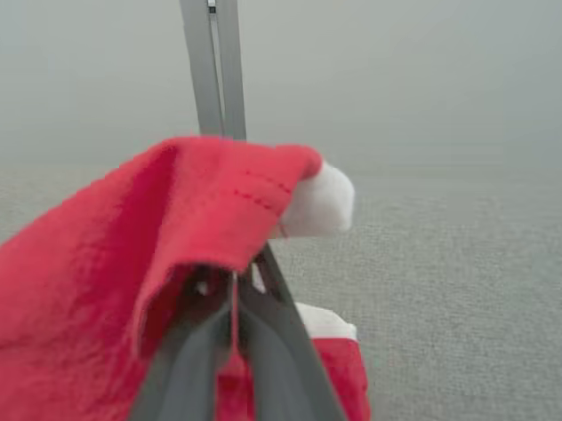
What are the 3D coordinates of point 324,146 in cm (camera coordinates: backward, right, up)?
(-67.4, 6.4, 9.7)

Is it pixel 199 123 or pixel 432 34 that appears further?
pixel 199 123

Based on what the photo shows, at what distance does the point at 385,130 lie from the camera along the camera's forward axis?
0.651m

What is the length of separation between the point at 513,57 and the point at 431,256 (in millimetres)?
411

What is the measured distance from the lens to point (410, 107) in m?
0.627

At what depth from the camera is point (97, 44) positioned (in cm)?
62.3

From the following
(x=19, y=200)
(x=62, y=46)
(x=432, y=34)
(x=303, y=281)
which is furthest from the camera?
(x=62, y=46)

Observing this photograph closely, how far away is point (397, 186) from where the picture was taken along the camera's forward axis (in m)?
0.359

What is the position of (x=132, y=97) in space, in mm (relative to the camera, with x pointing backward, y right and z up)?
(-665, -232, 179)

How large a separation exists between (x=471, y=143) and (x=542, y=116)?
0.087m

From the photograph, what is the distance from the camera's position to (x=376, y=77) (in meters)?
0.609

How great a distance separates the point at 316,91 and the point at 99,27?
33.0 cm

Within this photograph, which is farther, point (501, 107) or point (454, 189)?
point (501, 107)

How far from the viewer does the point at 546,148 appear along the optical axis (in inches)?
25.14

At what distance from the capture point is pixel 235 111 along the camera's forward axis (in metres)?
0.664

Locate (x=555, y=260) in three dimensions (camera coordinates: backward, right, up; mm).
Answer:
(-282, 161, -30)

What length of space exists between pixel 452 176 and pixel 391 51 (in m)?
0.209

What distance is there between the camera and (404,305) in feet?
0.820

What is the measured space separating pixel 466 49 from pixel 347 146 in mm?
195

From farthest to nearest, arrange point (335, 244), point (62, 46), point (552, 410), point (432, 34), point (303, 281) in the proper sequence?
point (62, 46) → point (432, 34) → point (335, 244) → point (303, 281) → point (552, 410)

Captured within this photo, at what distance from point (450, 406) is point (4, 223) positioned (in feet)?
1.045

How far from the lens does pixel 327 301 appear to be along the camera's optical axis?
250 mm

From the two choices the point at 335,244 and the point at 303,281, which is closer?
the point at 303,281
